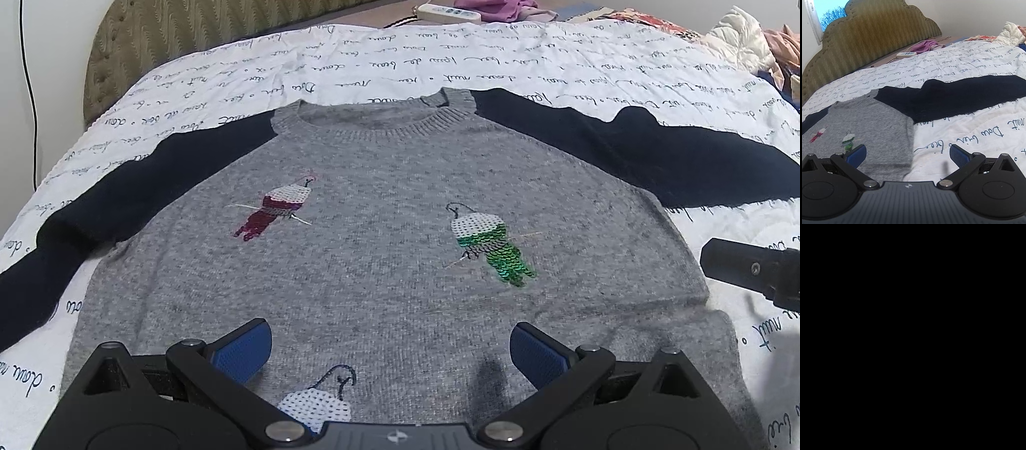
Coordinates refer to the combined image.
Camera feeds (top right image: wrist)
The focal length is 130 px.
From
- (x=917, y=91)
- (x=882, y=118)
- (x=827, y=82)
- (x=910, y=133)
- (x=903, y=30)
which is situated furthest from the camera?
(x=903, y=30)

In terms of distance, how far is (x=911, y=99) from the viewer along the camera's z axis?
0.30 meters

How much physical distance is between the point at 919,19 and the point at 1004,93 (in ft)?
5.59

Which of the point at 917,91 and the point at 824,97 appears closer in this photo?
the point at 917,91

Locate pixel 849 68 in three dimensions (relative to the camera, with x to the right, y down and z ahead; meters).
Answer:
(-0.558, -0.393, 0.989)

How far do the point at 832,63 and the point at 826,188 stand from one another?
1.12 metres

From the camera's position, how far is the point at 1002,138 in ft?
0.53

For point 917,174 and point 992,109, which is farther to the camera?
point 992,109

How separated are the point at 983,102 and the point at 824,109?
20.55 inches

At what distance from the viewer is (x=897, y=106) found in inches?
11.73

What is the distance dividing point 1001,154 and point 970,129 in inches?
4.94

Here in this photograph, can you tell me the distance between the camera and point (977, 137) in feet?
0.60

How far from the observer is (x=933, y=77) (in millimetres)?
390

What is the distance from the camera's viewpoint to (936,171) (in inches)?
6.20

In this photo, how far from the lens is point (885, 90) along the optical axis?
0.38m

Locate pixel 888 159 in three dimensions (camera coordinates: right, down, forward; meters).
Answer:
(-0.039, 0.073, 0.187)

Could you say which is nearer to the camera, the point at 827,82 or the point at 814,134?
the point at 814,134

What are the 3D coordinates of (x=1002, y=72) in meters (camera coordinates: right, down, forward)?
(0.273, -0.121, 0.317)

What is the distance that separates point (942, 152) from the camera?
7.11 inches

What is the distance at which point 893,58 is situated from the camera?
1052mm

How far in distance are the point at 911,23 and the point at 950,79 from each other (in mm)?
1437

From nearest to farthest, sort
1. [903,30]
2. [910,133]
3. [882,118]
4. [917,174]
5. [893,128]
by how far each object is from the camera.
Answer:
1. [917,174]
2. [910,133]
3. [893,128]
4. [882,118]
5. [903,30]

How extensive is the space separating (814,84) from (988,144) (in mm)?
1131
